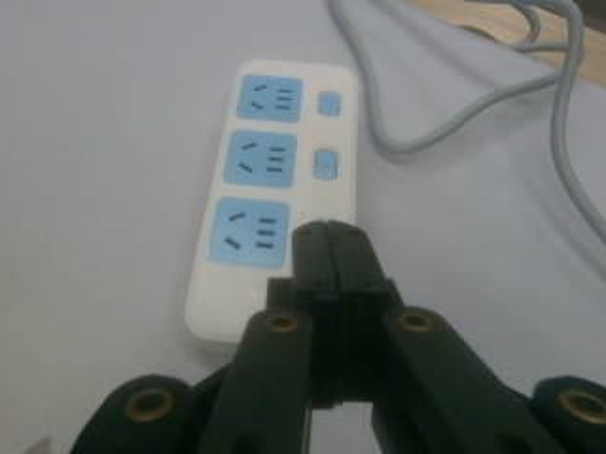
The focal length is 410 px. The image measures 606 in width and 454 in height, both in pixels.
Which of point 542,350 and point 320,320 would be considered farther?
point 542,350

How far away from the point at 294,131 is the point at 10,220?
0.523ft

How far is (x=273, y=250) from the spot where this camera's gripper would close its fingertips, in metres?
0.074

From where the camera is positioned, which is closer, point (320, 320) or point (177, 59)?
point (320, 320)

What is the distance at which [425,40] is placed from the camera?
0.987ft

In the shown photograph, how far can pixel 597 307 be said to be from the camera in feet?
0.699

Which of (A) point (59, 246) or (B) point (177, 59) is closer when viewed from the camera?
(A) point (59, 246)

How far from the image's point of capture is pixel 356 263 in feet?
0.302

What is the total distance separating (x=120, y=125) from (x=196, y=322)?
0.147m

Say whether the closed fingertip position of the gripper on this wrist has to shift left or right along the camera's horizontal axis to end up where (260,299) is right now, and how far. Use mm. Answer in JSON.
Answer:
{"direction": "left", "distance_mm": 23}

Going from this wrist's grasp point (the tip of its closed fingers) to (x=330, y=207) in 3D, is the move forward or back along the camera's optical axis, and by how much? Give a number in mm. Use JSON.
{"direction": "forward", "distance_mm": 84}

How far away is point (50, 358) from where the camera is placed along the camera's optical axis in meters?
0.183

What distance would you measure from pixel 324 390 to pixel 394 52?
0.271m

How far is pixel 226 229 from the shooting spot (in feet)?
0.613

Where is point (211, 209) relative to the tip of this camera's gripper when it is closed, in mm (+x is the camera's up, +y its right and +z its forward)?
(15, -48, 79)

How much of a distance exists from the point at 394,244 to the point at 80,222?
0.169m

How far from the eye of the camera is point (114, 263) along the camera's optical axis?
207 millimetres

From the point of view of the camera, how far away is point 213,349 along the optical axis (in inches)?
6.92

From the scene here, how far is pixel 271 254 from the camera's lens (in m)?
0.183

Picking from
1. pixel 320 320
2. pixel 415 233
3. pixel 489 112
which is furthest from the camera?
pixel 489 112

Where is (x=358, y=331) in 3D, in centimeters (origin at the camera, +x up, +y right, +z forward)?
(-2.1, 1.1, 8.1)

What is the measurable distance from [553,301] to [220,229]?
17.1cm

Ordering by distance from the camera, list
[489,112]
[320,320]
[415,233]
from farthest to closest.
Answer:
1. [489,112]
2. [415,233]
3. [320,320]

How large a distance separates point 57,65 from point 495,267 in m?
0.300

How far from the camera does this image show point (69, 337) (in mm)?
188

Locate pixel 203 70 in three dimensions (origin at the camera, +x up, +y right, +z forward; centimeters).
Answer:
(10.5, -6.7, 27.4)

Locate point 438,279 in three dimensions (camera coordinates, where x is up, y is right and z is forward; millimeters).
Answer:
(-27, 69, 214)
